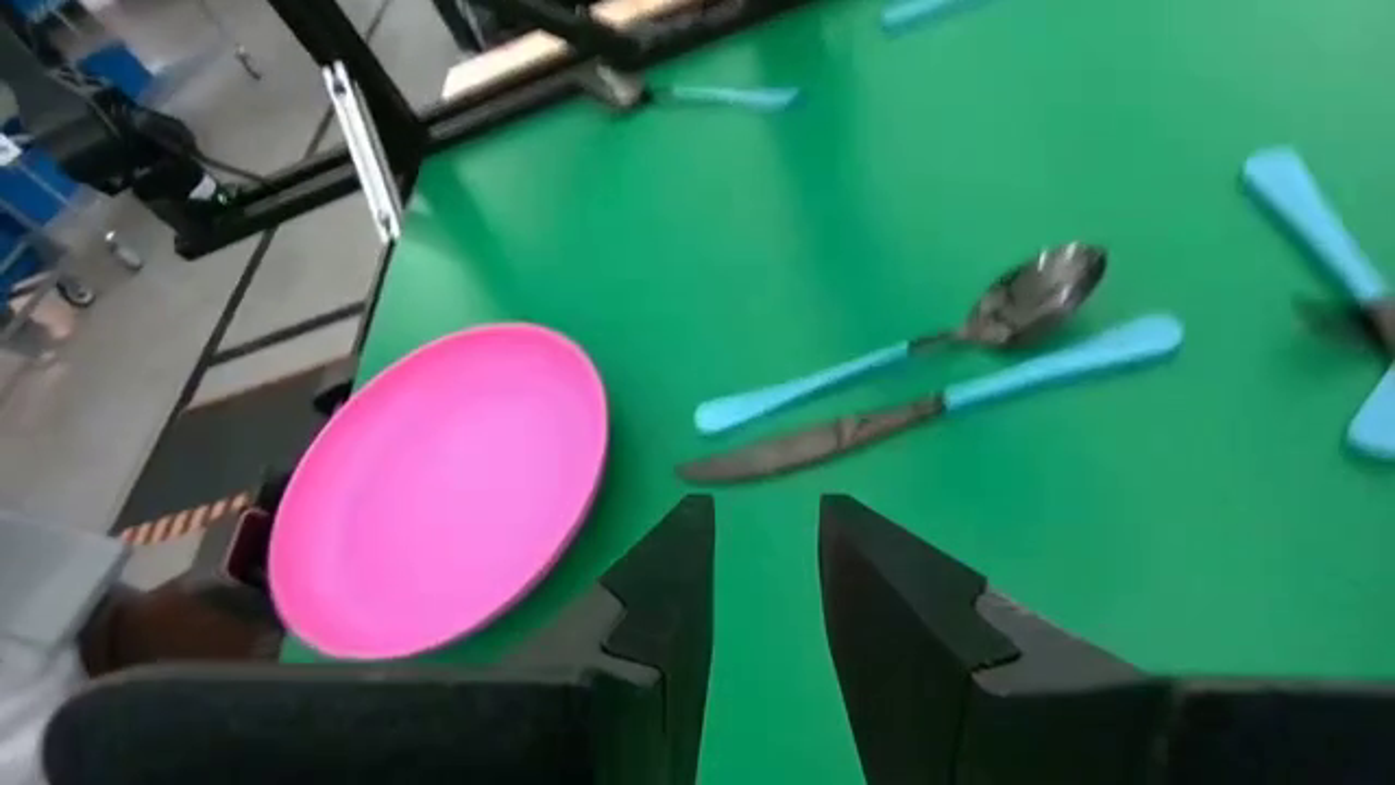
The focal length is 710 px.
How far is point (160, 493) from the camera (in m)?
1.911
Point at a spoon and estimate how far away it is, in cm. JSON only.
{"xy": [968, 332], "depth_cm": 33.3}
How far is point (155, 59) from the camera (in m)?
3.687
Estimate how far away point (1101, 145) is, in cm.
38.1
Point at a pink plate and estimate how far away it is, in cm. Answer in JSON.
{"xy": [447, 480], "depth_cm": 38.8}
